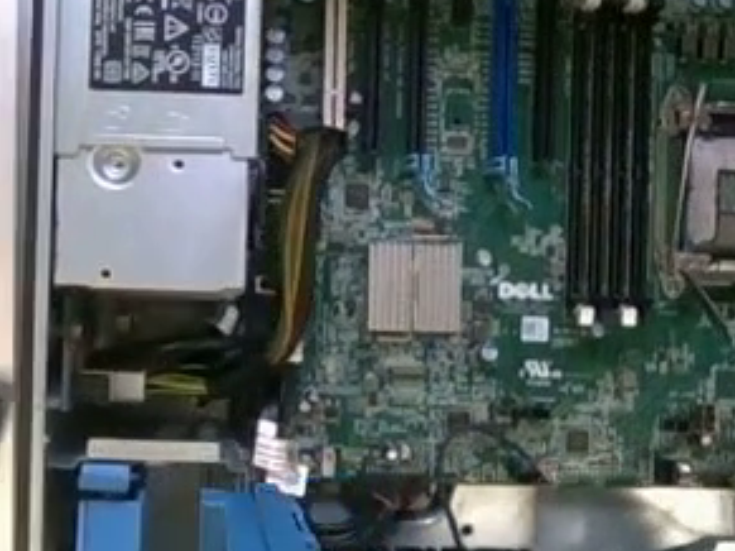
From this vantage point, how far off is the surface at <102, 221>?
0.318 meters
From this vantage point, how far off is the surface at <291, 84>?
0.478 meters
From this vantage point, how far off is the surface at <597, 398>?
0.500 meters
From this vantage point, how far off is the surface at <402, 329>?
0.477 meters
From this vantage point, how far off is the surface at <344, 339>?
0.480 meters
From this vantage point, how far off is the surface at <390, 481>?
0.485 meters
